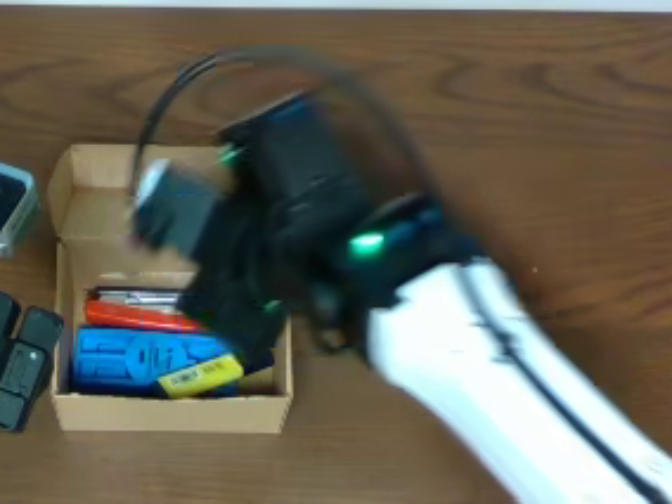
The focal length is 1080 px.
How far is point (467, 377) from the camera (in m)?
0.505
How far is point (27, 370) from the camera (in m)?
0.551
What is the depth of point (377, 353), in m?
0.563
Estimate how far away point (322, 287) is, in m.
0.557
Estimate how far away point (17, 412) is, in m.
0.550
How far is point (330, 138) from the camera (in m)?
0.593
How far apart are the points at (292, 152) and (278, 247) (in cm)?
7.7
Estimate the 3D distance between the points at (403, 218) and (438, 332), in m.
0.074
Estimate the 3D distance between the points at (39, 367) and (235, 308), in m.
0.203
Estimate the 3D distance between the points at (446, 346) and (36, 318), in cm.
20.7
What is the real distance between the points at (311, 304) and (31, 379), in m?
0.151
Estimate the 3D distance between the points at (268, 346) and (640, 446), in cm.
29.7
